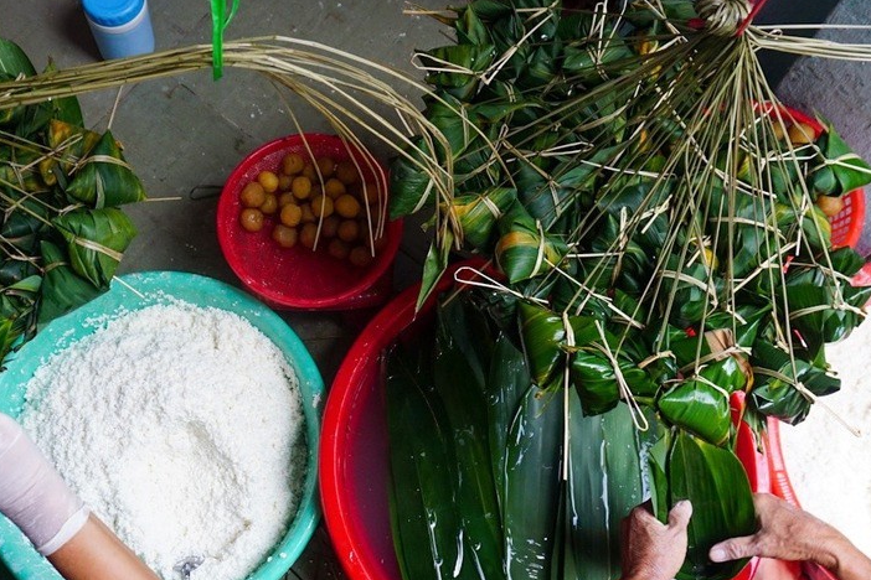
Q1. The green leaf at column 474, row 462: less than 200cm from camera? Return a boolean.
A1. True

Q2. The surface at column 443, row 394: less than 190cm from camera? Return a boolean.
A2. True

Q3. The red bowl at column 302, row 262: less than 70cm from camera? Return a boolean.
A3. False

Q4. The surface at column 442, row 514: less than 80cm from camera? Return a boolean.
A4. False

Q5. The white plastic bottle: less than 300cm from camera? Return a boolean.
A5. True

Q6. The surface at column 46, row 400: less than 240cm from camera? Return a boolean.
A6. True

